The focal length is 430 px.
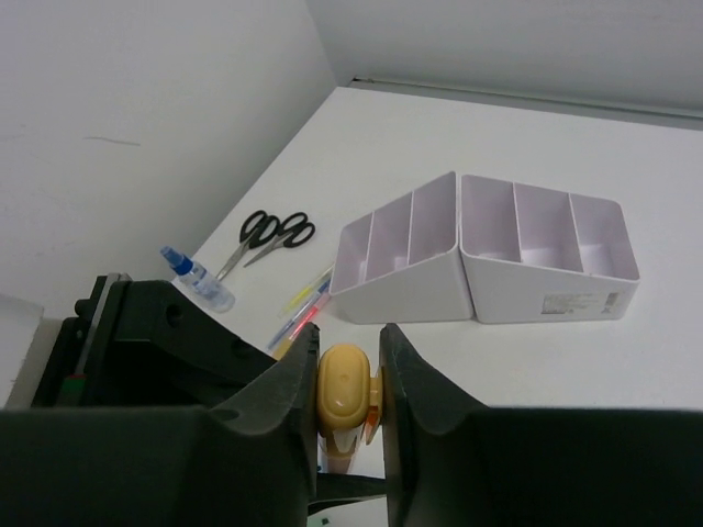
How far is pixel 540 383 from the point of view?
16.00 inches

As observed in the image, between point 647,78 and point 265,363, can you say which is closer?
point 265,363

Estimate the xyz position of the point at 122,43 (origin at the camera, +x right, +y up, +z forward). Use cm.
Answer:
(-31.8, 30.3, 58.0)

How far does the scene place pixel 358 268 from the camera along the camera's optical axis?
0.515 m

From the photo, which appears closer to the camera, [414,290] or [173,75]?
[414,290]

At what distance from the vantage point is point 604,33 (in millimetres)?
547

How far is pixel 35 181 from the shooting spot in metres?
0.553

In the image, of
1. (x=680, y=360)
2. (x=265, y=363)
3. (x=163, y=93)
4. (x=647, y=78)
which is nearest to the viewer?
(x=265, y=363)

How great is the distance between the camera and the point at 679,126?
0.532m

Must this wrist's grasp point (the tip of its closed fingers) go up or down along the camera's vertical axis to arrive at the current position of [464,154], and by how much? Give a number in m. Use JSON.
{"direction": "up", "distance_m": 0.181}

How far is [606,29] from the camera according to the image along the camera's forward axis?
21.36 inches

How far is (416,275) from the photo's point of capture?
0.395 metres

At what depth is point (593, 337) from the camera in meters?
0.414

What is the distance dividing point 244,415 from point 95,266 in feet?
2.241

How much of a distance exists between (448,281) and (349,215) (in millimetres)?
243

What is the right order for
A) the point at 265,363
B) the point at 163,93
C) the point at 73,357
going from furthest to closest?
the point at 163,93, the point at 265,363, the point at 73,357

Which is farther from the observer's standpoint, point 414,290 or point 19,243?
point 19,243

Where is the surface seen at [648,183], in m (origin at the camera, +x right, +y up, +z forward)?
(0.332, 0.095, 0.487)

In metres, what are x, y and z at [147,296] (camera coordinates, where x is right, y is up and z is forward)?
(-0.065, -0.009, 0.133)

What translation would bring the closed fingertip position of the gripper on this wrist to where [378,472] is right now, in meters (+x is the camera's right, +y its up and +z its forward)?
(0.022, -0.172, 0.260)

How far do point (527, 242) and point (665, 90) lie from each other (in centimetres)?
30.9

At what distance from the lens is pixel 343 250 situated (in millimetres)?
497

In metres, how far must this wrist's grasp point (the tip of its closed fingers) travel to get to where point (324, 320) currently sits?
0.380

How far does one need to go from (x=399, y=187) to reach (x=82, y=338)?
1.696 ft

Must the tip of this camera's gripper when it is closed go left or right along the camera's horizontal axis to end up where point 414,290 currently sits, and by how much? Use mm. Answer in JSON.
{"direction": "right", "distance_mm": 58}

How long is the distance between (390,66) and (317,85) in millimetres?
164

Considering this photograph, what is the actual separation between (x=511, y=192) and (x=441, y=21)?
0.406 metres
